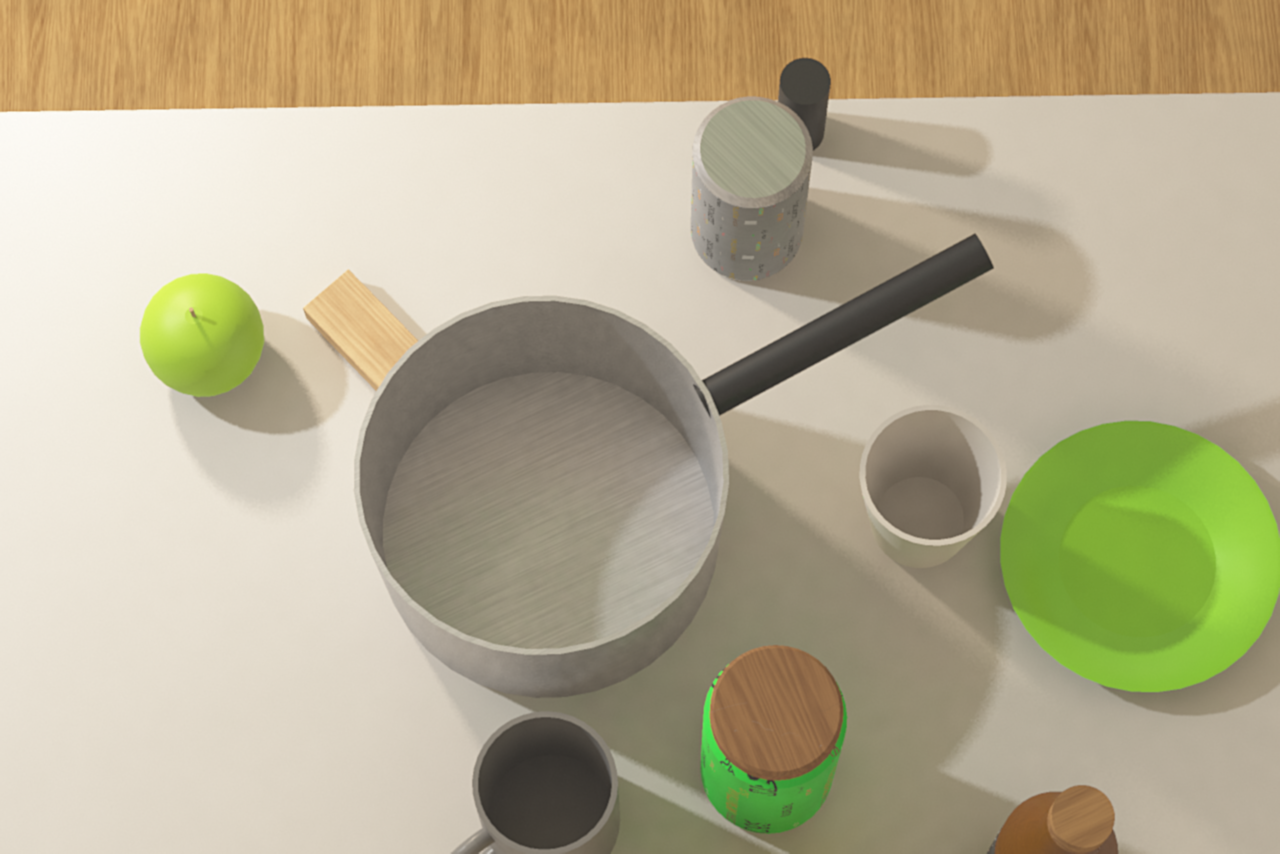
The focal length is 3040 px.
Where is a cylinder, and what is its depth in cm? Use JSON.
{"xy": [807, 94], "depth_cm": 172.7}
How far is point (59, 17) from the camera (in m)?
2.533
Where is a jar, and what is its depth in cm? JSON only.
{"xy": [771, 738], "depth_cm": 153.1}
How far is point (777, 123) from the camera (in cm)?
166.8
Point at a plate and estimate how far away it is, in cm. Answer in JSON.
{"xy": [1141, 556], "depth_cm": 171.4}
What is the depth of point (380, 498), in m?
1.704
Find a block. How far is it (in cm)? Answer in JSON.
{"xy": [359, 327], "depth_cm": 174.3}
